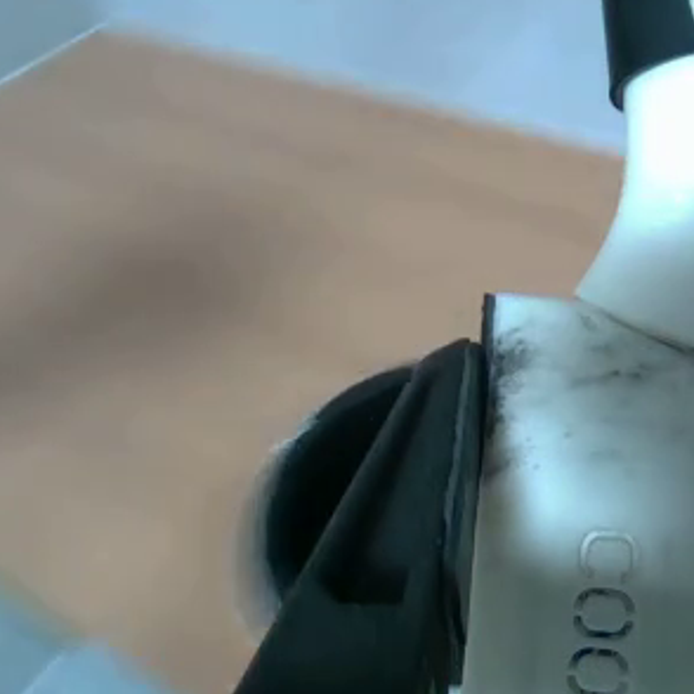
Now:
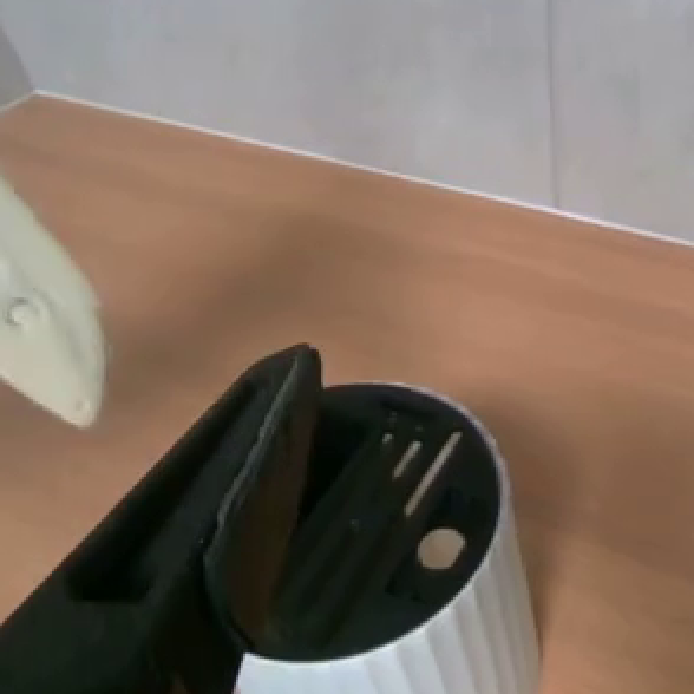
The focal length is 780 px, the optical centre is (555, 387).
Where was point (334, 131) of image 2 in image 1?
[419, 66]
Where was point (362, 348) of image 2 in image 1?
[449, 304]
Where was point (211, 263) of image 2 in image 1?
[290, 208]
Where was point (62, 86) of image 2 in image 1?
[140, 17]
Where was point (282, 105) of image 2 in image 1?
[364, 37]
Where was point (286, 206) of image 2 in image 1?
[368, 148]
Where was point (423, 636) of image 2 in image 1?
hidden
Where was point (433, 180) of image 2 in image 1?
[523, 121]
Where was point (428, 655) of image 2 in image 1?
hidden
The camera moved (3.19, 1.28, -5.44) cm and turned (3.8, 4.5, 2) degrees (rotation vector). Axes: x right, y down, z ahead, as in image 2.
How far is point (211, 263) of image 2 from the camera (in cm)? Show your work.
In image 1: (290, 208)
Lens distortion: small
Corrected for the turn = (290, 208) rotated by (-3.8, -4.5, -2) degrees = (218, 268)
Disparity in x = 218 - 211 = 7 px, too small to triangulate
Depth: about 77.6 cm
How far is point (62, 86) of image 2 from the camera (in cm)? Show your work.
In image 1: (140, 17)
Lens distortion: small
Corrected for the turn = (140, 17) rotated by (-3.8, -4.5, -2) degrees = (59, 79)
Disparity in y = 79 - 86 = -7 px, too small to triangulate
Depth: about 102.4 cm
